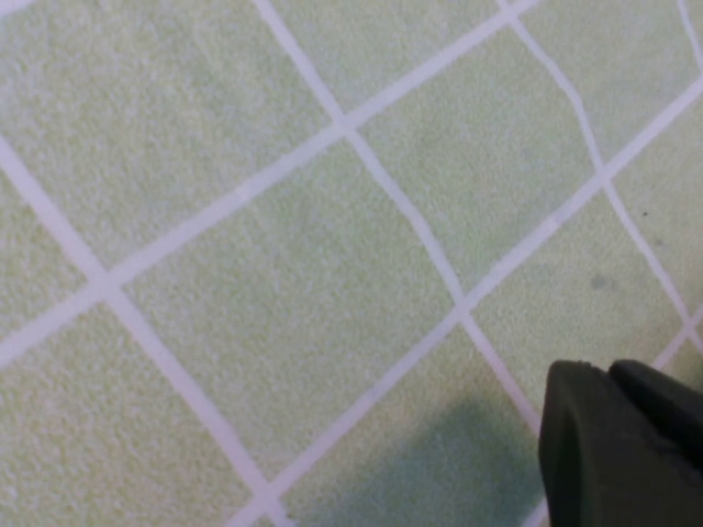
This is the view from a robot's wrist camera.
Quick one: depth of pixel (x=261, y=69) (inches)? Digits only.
4.1

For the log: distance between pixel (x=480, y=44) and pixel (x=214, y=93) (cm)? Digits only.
5.3

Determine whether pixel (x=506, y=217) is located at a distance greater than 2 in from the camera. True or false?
true

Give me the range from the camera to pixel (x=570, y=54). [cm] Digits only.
13.5

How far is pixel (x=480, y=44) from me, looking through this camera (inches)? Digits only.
4.9

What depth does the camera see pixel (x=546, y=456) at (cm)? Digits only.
11.3

